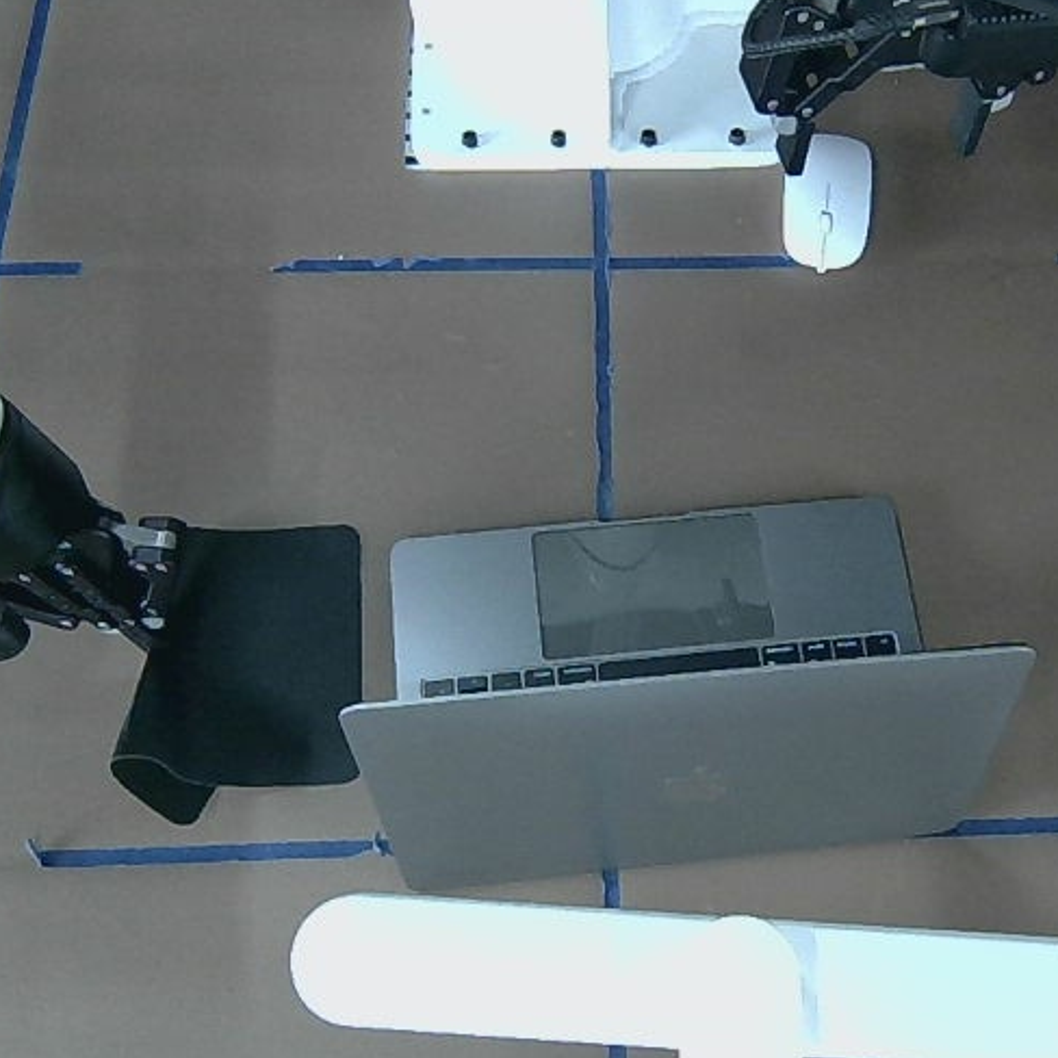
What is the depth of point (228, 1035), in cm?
78.3
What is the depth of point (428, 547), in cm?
89.8
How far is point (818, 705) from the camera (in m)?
0.671
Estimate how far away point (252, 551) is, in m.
0.889
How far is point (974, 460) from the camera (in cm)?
95.5
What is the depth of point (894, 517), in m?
0.926
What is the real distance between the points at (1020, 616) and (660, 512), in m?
0.228
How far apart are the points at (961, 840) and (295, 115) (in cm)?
67.1
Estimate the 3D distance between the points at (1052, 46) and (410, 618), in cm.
48.2
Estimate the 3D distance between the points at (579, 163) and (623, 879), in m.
0.500
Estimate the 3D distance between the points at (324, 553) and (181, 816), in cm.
17.8
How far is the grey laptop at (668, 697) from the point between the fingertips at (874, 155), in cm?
29.6
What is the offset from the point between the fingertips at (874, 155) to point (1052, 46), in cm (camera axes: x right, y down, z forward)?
5.0, 1.4, -16.4
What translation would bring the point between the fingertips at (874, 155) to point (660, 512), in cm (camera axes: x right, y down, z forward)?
-11.2, 15.9, 17.8
